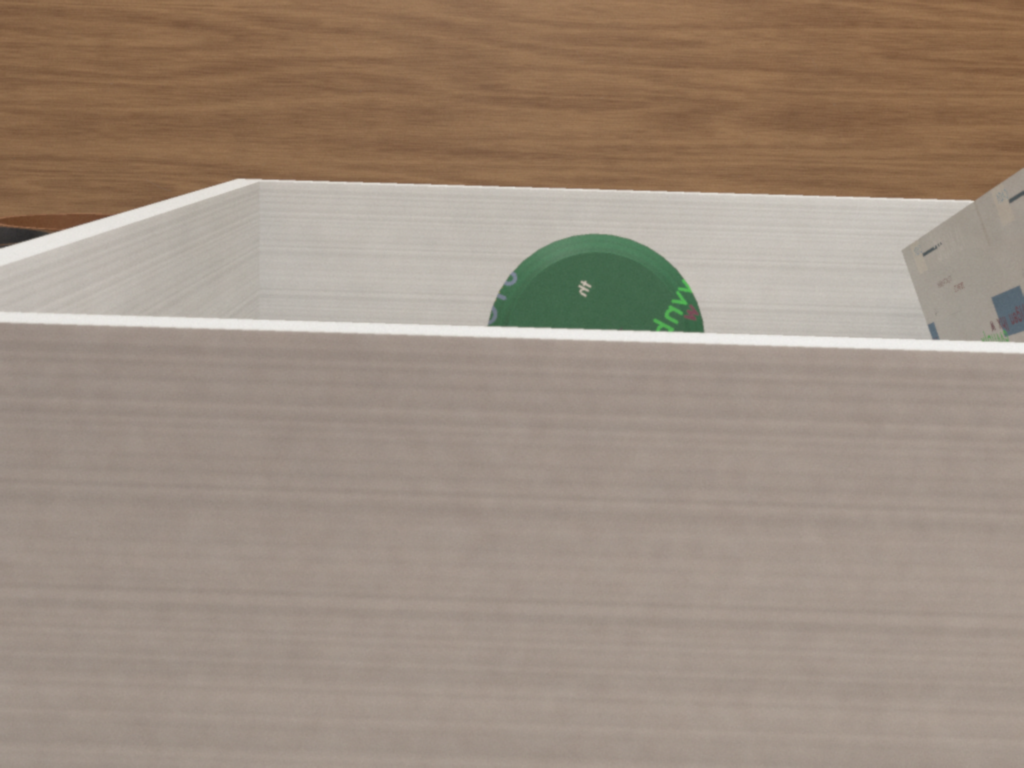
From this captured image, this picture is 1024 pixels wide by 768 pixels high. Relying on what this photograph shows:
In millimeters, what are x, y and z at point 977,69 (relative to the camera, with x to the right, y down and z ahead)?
(299, -202, 1022)

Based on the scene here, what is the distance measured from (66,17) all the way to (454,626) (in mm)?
788

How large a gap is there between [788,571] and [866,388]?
1.26 inches

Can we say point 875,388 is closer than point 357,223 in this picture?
Yes

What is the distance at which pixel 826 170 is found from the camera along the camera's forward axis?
1023 millimetres

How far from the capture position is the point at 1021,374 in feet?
0.82

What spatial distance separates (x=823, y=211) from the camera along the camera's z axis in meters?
0.63

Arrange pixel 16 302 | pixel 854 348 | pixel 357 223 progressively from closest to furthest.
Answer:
pixel 854 348 < pixel 16 302 < pixel 357 223

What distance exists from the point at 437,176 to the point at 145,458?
757mm

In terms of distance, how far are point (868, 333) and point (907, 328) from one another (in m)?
0.02

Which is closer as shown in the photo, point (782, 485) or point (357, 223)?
point (782, 485)

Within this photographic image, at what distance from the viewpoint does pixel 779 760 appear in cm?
26.1

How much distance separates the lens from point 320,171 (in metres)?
0.99

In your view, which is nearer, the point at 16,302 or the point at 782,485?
the point at 782,485

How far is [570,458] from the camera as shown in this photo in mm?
253

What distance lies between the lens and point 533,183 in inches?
39.53

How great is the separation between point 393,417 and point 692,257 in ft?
1.31

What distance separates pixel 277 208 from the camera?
0.64m

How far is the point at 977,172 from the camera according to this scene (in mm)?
1034

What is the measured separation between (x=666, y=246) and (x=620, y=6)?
0.40 m

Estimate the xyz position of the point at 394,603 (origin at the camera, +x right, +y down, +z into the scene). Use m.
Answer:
(-0.019, 0.036, 0.257)

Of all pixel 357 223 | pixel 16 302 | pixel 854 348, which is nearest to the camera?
pixel 854 348

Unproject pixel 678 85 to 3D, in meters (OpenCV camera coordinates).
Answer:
(0.105, -0.188, 1.003)
